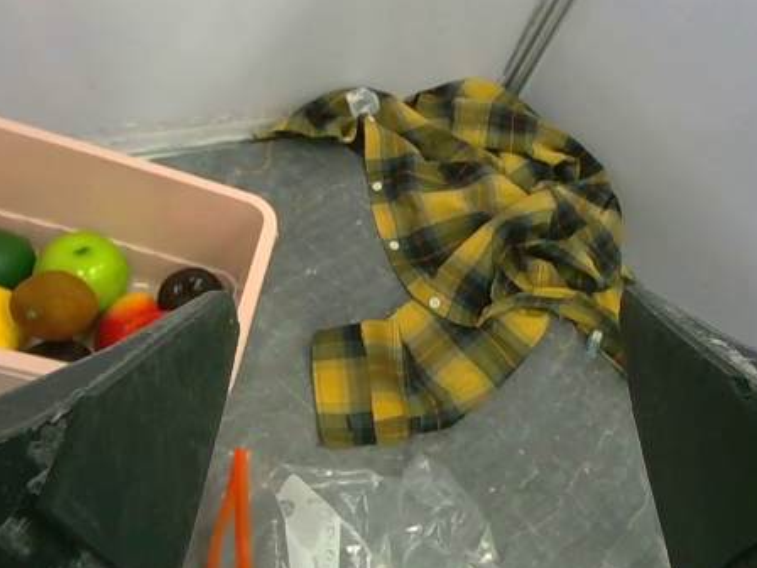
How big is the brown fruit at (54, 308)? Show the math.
True size ≈ 5.5 cm
Endpoints: (54, 271), (54, 340)
Apparent size = 340 - 271 = 69 px
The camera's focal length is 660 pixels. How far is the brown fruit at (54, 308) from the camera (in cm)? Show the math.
Depth = focal length · true size / apparent size = 660 · 5.5 / 69 = 52.6 cm
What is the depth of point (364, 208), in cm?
85.9
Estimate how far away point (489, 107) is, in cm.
101.8
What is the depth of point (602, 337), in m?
0.841
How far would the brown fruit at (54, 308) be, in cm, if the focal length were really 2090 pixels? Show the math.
Depth = focal length · true size / apparent size = 2090 · 5.5 / 69 = 166.6 cm
